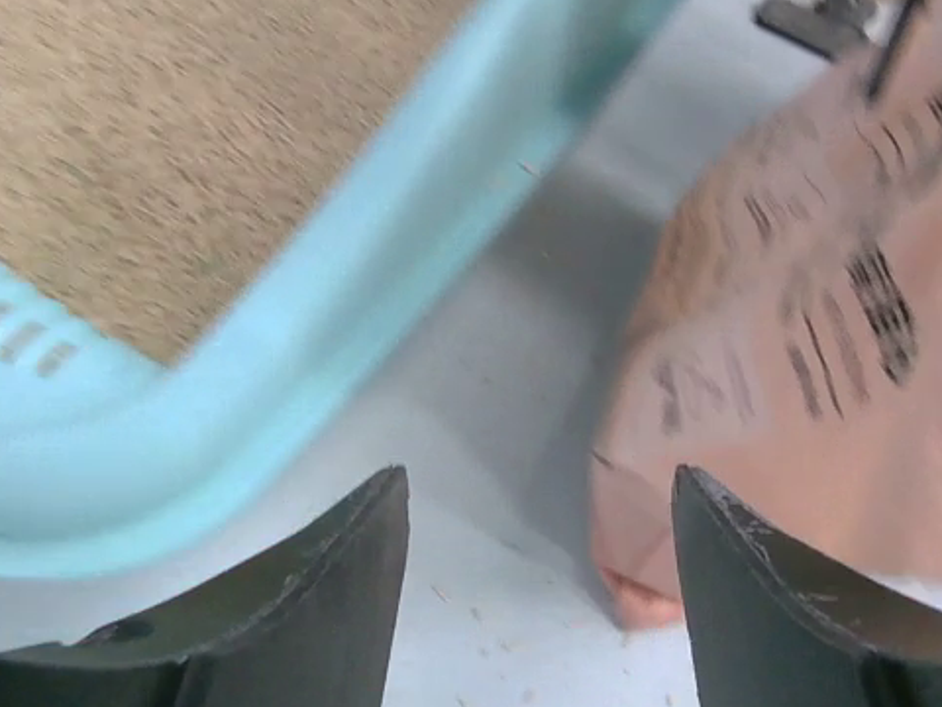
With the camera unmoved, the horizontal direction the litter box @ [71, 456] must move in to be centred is right.
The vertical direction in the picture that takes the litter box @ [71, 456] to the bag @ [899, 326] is up.
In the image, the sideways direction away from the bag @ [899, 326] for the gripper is left.
